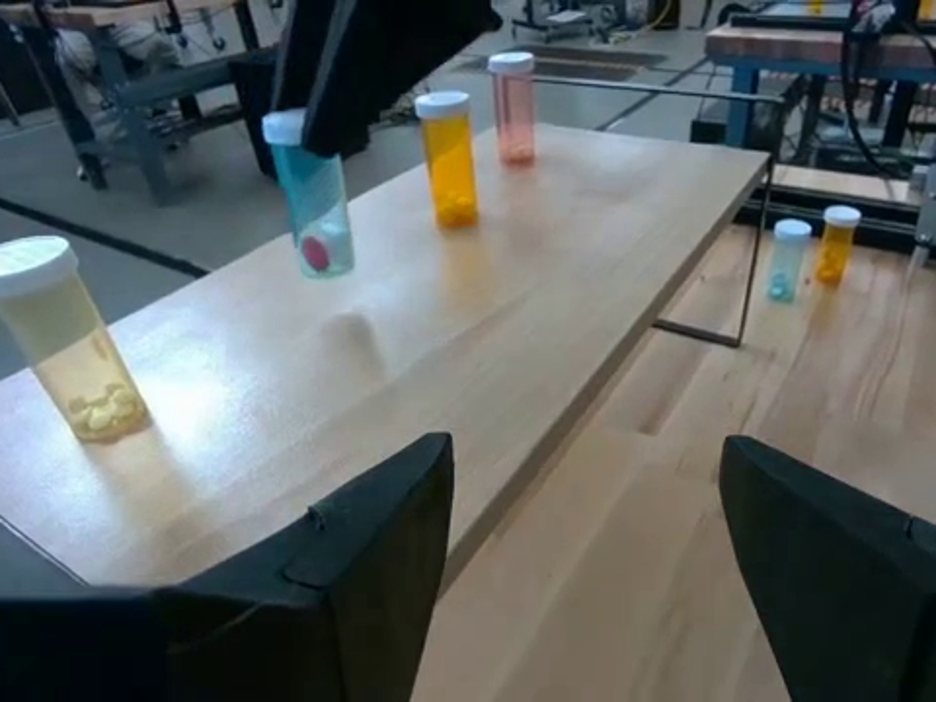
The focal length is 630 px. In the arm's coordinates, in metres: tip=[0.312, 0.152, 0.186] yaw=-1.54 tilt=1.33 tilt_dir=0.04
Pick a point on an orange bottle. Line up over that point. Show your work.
Orange bottle: at (443, 156)
Where the gripper would land: (601, 644)
Gap right in the image ≈ -0.060 m
Gap up in the image ≈ 0.231 m
Image right, in the arm's axes = (cos(yaw), sin(yaw)) = (cos(-1.54), sin(-1.54)) = (0.031, -1.000)
Image up, in the arm's axes = (-sin(yaw), cos(yaw)) = (1.000, 0.031)
Move = gap right · image right + gap up · image up = -0.060 · (0.031, -1.000) + 0.231 · (1.000, 0.031) = (0.229, 0.067) m
Target = tip + move = (0.312, 0.152) + (0.229, 0.067) = (0.541, 0.219) m
Distance to move = √(0.229² + 0.067²) = 0.239 m
Already lined up (within 0.02 m)? 0.239 ≥ 0.02, so no
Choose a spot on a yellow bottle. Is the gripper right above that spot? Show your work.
Yellow bottle: at (57, 336)
Where the gripper would land: (601, 644)
Gap right in the image ≈ -0.155 m
Gap up in the image ≈ 0.076 m
Image right, in the arm's axes = (cos(yaw), sin(yaw)) = (cos(-1.54), sin(-1.54)) = (0.031, -1.000)
Image up, in the arm's axes = (-sin(yaw), cos(yaw)) = (1.000, 0.031)
Move = gap right · image right + gap up · image up = -0.155 · (0.031, -1.000) + 0.076 · (1.000, 0.031) = (0.071, 0.157) m
Target = tip + move = (0.312, 0.152) + (0.071, 0.157) = (0.383, 0.309) m
Distance to move = √(0.071² + 0.157²) = 0.172 m
Lined up (within 0.02 m)? 0.172 ≥ 0.02, so no
